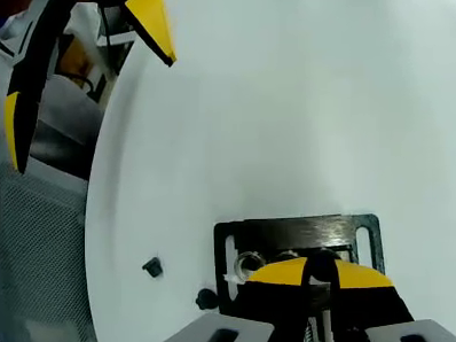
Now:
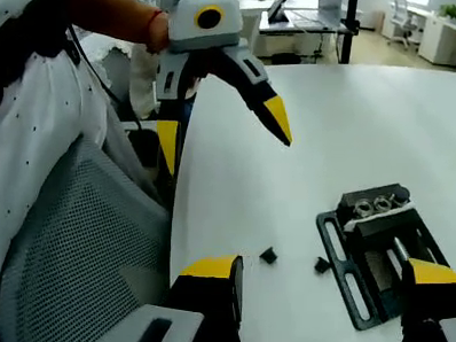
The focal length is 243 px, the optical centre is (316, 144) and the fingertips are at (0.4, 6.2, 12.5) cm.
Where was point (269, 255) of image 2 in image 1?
[152, 268]
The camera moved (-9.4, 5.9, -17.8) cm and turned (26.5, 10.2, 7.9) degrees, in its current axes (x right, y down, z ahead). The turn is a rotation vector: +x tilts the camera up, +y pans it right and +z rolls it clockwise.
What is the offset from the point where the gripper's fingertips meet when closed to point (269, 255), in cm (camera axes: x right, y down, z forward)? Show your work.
In image 1: (152, 268)
Lens distortion: too large to triangulate
Depth ≈ 23.8 cm
Right of the camera ≈ -5.1 cm
Down from the camera ≈ 11.9 cm
Offset = (right, down, depth) - fingertips = (-5.1, 11.9, 23.8) - (0.4, 6.2, 12.5) = (-5.5, 5.7, 11.3) cm
Would the fingertips close on that exact spot? no
